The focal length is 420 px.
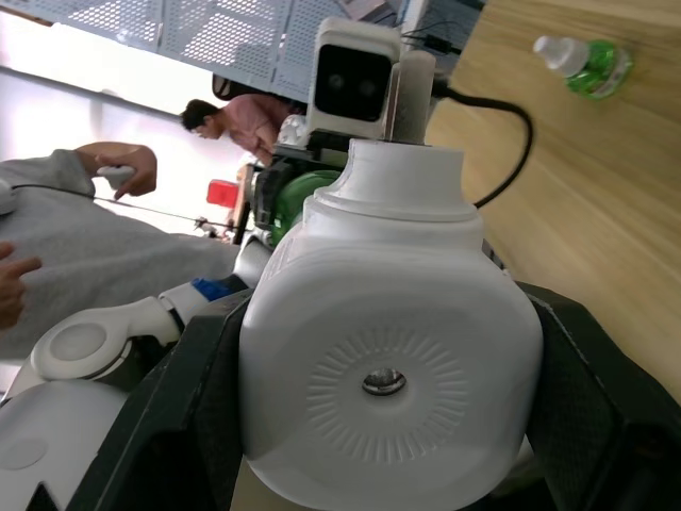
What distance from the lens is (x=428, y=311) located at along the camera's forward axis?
0.230 ft

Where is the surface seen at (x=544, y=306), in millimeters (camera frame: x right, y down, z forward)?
(39, 10, 79)

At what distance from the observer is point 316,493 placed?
8.4cm

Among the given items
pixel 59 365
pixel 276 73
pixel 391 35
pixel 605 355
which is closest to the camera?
pixel 605 355

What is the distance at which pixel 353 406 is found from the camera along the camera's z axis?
7.8cm

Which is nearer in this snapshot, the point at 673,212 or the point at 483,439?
the point at 483,439

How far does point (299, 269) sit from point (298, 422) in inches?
1.18

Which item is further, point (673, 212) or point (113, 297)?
point (113, 297)

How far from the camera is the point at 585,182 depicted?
0.377m

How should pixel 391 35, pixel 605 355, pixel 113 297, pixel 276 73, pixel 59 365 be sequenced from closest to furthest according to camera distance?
pixel 605 355 < pixel 391 35 < pixel 59 365 < pixel 113 297 < pixel 276 73

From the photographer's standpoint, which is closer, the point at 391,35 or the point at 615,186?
the point at 391,35

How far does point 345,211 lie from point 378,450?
0.155 feet

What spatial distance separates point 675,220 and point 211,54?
153.5 cm

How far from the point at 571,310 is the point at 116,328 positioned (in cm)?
33.8

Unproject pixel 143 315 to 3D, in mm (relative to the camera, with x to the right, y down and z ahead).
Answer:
(-164, 53, 346)

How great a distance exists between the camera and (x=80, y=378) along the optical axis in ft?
0.948

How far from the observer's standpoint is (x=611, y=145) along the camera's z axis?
14.15 inches

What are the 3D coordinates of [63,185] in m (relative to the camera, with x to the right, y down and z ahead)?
(-0.567, -0.137, 0.844)

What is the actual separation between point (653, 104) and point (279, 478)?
39.8 cm

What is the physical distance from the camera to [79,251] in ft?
2.449

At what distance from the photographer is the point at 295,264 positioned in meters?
0.072

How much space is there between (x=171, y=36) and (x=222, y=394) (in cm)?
166.7

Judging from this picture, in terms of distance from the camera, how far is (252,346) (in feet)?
0.239
